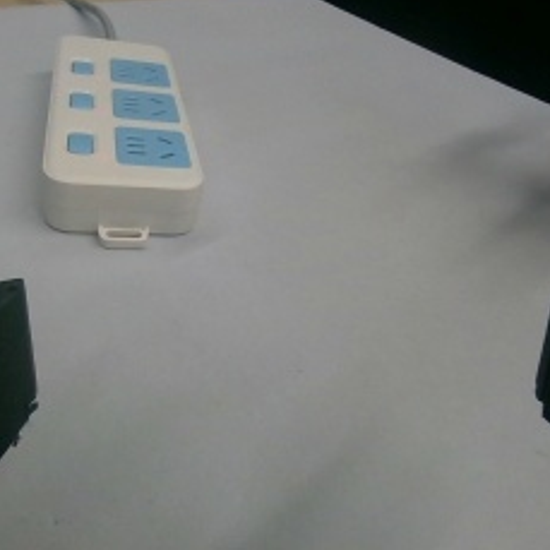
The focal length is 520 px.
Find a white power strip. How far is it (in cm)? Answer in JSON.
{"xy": [123, 171], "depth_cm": 23.3}
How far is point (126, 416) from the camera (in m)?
0.177
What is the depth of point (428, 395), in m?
0.212
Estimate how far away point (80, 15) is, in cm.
43.2
